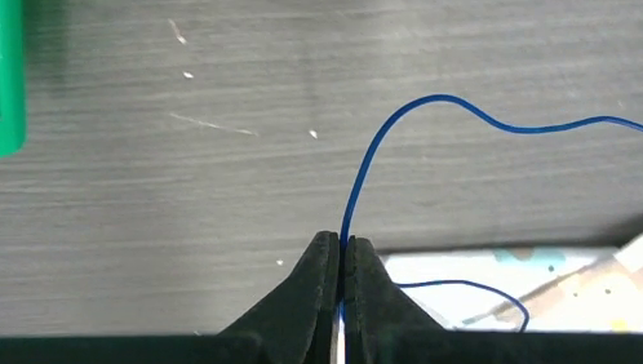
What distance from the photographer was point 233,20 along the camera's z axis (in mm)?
212

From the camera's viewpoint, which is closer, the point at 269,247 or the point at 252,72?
the point at 252,72

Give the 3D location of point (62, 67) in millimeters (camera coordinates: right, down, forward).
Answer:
(-102, -45, 225)

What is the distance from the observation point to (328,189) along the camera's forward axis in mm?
253

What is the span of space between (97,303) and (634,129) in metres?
0.273

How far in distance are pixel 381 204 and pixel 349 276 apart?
0.149 meters

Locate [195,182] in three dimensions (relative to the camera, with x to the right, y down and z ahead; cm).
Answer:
(-5.6, 0.0, 25.3)

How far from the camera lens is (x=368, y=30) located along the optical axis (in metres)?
0.213

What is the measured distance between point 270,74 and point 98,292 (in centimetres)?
15.2

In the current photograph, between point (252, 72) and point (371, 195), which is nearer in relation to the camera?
point (252, 72)

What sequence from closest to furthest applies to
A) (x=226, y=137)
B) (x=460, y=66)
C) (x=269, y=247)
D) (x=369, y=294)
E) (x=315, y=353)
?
(x=315, y=353), (x=369, y=294), (x=460, y=66), (x=226, y=137), (x=269, y=247)

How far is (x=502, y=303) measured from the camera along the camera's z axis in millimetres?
276

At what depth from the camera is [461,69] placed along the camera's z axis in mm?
220

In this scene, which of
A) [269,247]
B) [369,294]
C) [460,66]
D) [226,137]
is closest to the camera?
[369,294]

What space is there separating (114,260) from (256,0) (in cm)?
14.9

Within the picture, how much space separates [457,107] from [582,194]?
0.252 feet

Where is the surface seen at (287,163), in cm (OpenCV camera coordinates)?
(-1.5, -0.8, 24.6)

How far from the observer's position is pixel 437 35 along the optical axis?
0.699 feet

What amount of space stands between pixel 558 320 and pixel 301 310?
0.223 m

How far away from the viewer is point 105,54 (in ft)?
0.727

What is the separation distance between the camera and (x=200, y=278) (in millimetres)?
284

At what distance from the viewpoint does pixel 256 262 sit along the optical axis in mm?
278

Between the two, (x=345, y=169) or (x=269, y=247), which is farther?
(x=269, y=247)
